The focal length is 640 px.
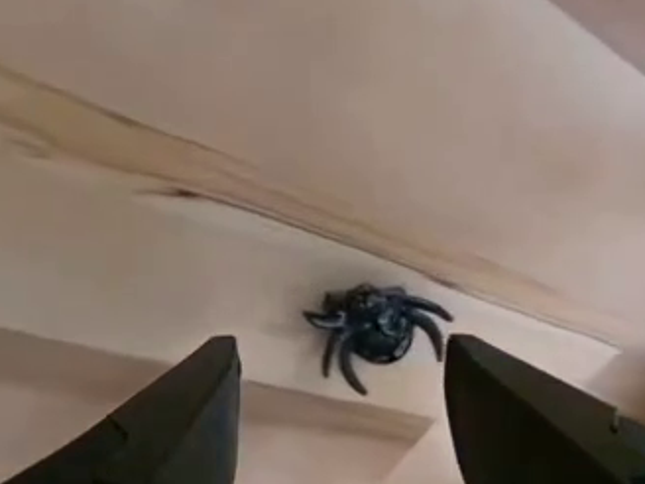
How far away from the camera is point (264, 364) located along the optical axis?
12.7cm

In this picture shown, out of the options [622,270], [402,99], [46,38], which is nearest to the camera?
[46,38]

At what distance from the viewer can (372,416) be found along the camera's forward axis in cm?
14.8

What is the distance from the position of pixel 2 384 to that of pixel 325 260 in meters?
0.062

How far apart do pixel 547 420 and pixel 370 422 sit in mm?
80

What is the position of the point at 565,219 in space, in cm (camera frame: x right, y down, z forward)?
(4.8, -0.4, 12.8)

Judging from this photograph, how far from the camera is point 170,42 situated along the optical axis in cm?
8.5

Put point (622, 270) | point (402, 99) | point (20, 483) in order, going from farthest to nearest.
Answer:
point (622, 270), point (402, 99), point (20, 483)

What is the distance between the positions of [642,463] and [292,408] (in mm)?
85

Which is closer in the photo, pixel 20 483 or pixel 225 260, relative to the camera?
pixel 20 483

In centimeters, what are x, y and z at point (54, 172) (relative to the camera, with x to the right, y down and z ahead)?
(-3.9, -1.0, 9.0)

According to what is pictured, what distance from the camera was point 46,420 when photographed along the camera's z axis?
0.387ft

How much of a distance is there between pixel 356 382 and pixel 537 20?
0.080m

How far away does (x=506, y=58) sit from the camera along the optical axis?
0.337 ft

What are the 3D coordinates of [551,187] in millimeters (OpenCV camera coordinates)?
(43, -10, 123)

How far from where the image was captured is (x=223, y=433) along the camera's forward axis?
0.284 ft

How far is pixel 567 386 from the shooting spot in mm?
84

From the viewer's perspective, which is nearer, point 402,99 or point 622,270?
point 402,99

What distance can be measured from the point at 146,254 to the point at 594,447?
0.071m

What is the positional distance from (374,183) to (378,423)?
0.068 meters

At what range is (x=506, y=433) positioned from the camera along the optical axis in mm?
82

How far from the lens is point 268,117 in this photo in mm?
96
